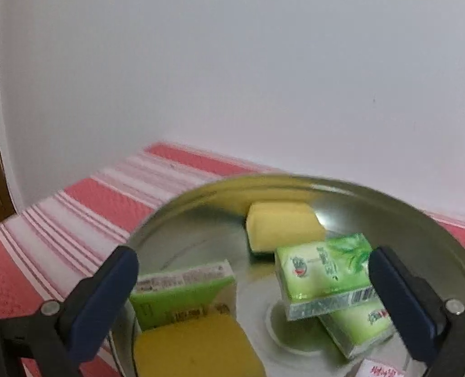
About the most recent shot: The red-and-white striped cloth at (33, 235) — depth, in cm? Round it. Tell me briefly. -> The camera is 27 centimetres from the red-and-white striped cloth at (33, 235).
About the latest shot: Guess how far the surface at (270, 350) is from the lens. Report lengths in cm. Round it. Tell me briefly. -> Its depth is about 19 centimetres.
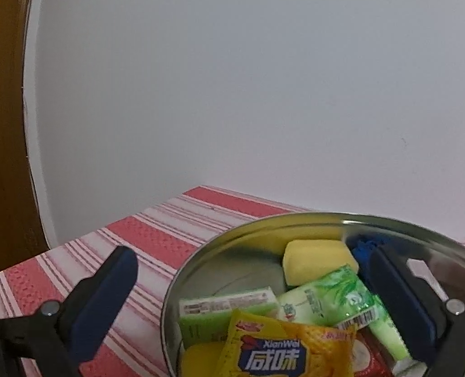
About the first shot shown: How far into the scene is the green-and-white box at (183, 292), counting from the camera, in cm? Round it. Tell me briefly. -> Somewhere near 17 centimetres.
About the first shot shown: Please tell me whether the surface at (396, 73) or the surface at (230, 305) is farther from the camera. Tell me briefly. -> The surface at (396, 73) is further away.
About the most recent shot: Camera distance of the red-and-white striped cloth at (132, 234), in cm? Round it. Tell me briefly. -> The camera is 40 centimetres from the red-and-white striped cloth at (132, 234).
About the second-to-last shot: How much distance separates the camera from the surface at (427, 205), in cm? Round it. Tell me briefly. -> Estimated at 37 centimetres.
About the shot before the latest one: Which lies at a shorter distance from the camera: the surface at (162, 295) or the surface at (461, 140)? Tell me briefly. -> The surface at (162, 295) is closer to the camera.
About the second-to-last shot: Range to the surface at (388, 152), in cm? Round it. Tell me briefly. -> 37 centimetres from the camera.
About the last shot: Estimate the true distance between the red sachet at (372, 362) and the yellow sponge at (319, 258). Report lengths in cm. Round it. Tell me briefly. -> 14 centimetres
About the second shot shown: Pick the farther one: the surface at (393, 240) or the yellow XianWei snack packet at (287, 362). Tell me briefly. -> the surface at (393, 240)
